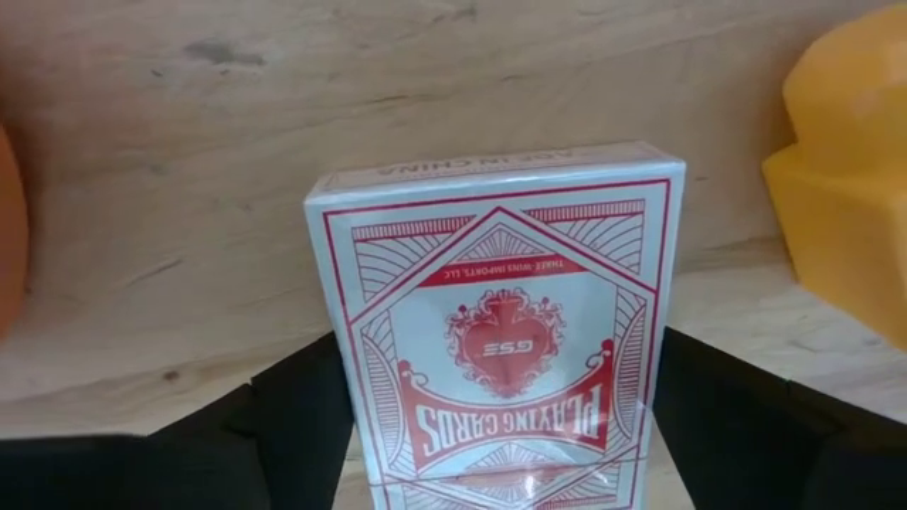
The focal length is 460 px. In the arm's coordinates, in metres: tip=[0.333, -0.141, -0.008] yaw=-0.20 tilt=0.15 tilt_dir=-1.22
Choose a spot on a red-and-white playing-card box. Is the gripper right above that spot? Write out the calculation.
Red-and-white playing-card box: at (495, 340)
Going straight down, the gripper lands at: (499, 339)
Error right in the picture ≈ -0.005 m
Error up in the picture ≈ 0.013 m
Picture right, in the arm's axes = (cos(yaw), sin(yaw)) = (cos(-0.20), sin(-0.20)) = (0.980, -0.199)
Picture up, in the arm's axes = (-sin(yaw), cos(yaw)) = (0.199, 0.980)
Move = error right × picture right + error up × picture up = -0.005 × (0.980, -0.199) + 0.013 × (0.199, 0.980) = (-0.002, 0.014) m
Goal = tip + move = (0.333, -0.141) + (-0.002, 0.014) = (0.331, -0.127) m
Length of the move = √((-0.002)² + 0.014²) = 0.014 m
Lined up (within 0.02 m)? 0.014 < 0.02, so yes
